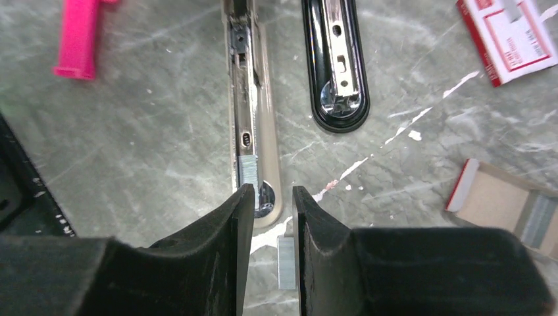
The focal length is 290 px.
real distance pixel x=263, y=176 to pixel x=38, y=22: 9.7 inches.
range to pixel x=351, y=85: 7.2 inches.
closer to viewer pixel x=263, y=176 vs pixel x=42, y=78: Pixel x=263, y=176.
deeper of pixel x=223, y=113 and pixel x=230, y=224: Pixel x=223, y=113.
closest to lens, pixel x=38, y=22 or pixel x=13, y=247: Pixel x=13, y=247.
